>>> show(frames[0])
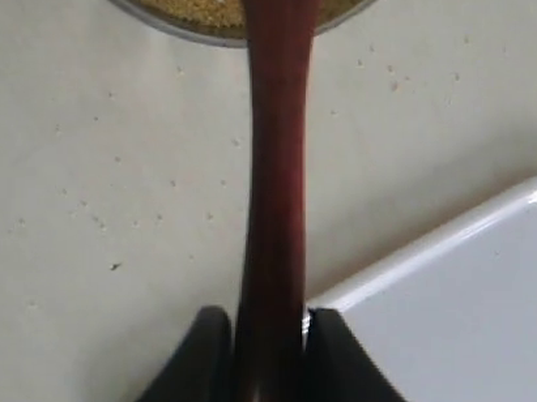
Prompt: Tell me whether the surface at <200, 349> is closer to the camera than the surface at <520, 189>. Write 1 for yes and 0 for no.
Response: 1

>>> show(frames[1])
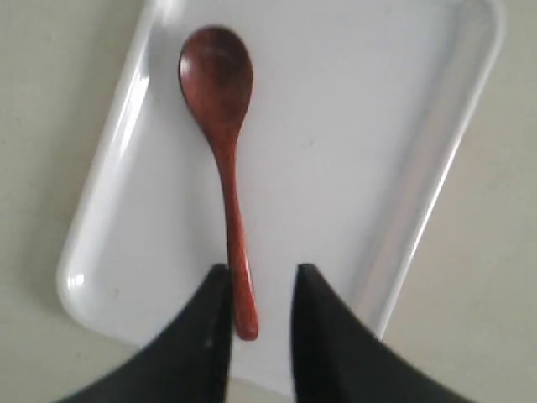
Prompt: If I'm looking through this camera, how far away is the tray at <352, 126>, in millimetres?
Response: 252 millimetres.

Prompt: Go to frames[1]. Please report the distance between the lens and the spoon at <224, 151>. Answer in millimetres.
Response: 240 millimetres.

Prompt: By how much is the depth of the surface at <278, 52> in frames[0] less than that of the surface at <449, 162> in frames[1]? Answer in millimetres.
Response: 157 millimetres.

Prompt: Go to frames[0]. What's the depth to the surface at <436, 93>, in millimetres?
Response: 297 millimetres.

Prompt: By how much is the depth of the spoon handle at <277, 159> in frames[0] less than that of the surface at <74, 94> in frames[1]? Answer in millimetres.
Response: 143 millimetres.

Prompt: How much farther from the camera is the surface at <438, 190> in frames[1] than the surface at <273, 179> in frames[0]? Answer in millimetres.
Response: 154 millimetres.

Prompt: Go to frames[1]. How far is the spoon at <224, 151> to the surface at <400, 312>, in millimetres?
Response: 151 millimetres.

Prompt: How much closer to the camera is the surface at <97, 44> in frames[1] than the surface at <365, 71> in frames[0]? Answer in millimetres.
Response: 41 millimetres.

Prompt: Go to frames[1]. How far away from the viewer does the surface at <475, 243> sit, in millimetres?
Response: 263 millimetres.

